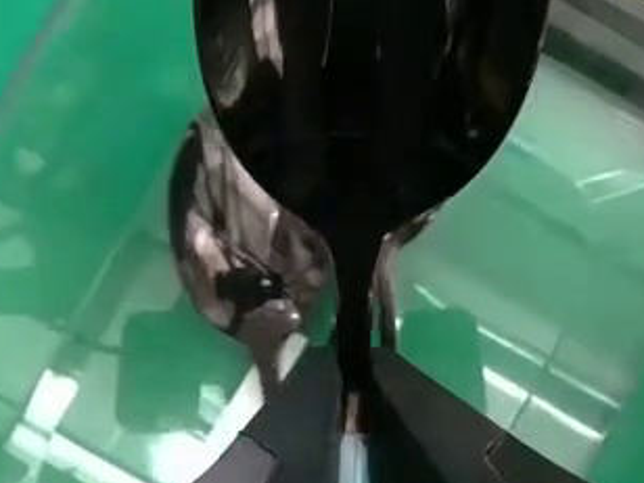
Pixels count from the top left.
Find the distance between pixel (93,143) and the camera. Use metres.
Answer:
Pixel (93,143) is at a depth of 0.196 metres.
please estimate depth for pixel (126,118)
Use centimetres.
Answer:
The distance between the lens and pixel (126,118) is 19.7 centimetres.
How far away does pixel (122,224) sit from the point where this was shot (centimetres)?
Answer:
Pixel (122,224) lies at roughly 19.4 centimetres from the camera.
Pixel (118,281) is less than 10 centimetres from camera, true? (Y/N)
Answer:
N
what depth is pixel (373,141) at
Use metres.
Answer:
Measured from the camera, pixel (373,141) is 0.097 metres away.
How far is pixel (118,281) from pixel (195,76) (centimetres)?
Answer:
In the real scene, pixel (118,281) and pixel (195,76) are separated by 6.3 centimetres, point to point.
